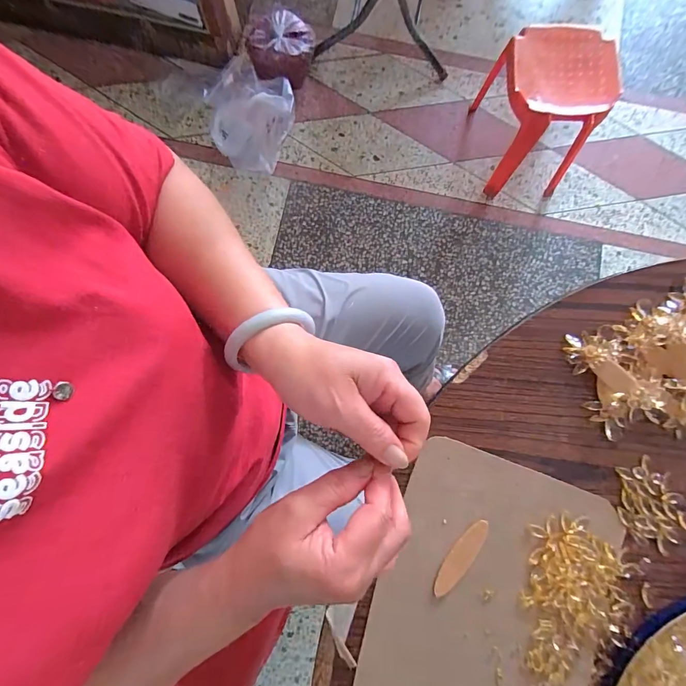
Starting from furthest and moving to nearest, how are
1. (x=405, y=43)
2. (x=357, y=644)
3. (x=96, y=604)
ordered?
(x=405, y=43) → (x=357, y=644) → (x=96, y=604)

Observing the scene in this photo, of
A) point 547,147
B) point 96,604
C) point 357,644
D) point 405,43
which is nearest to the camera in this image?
point 96,604

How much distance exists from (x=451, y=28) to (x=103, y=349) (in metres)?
1.541

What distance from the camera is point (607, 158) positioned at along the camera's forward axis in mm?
1146

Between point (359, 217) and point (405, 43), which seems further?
point (405, 43)

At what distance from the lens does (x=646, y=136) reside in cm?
111.4

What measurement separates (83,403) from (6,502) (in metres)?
0.049

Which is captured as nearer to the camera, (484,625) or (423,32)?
(484,625)

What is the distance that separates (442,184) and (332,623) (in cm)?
118.4

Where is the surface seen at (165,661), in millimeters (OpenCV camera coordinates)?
(-120, 215, 240)

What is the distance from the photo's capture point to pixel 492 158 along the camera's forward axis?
1154 mm

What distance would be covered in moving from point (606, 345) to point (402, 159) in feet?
3.417

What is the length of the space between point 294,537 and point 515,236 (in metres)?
1.160

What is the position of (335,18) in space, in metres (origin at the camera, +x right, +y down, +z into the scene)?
(-0.028, -1.210, 1.326)

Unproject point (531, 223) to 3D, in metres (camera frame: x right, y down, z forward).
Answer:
(0.596, -0.376, 1.122)

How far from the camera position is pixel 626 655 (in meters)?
0.288

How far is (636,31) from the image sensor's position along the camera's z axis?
1191mm

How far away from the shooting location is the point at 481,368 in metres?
0.331

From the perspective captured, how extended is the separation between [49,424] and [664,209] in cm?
154.6

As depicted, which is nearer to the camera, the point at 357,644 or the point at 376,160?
the point at 357,644

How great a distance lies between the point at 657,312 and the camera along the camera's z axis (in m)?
0.333

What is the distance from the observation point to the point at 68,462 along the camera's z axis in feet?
0.570

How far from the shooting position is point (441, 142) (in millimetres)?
1211
